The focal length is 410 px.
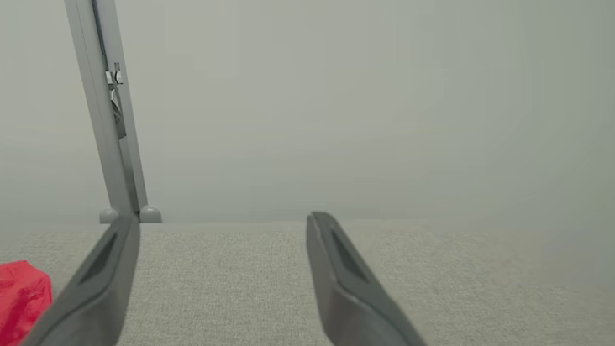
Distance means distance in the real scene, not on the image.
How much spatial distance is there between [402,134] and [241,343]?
49.4 centimetres

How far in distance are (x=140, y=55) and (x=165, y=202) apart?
0.870 ft

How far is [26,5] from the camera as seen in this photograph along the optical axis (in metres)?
0.57

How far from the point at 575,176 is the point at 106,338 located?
80.3 cm

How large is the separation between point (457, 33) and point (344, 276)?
2.066 feet

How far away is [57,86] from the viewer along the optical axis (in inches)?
24.31

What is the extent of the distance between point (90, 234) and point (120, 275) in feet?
1.26

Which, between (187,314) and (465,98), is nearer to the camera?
(187,314)

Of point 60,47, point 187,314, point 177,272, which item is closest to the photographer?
point 187,314

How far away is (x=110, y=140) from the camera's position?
2.190 feet

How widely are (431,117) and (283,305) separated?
461 mm

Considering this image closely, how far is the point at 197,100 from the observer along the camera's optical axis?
25.83 inches

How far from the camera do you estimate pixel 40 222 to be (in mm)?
705

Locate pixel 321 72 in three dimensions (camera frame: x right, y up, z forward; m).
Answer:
(0.018, 0.153, 0.654)

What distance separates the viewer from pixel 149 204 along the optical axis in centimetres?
72.8

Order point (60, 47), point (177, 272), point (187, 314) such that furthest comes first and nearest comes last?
point (60, 47) → point (177, 272) → point (187, 314)

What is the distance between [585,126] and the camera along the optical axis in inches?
27.67

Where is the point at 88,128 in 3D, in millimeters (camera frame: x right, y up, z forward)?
(-371, 79, 651)

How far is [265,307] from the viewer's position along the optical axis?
0.32 m

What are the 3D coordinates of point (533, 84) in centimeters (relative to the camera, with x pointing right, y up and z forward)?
(32.0, 12.7, 67.6)

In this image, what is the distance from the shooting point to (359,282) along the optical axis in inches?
3.36

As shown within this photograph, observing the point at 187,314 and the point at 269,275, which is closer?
the point at 187,314

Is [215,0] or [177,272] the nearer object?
[177,272]
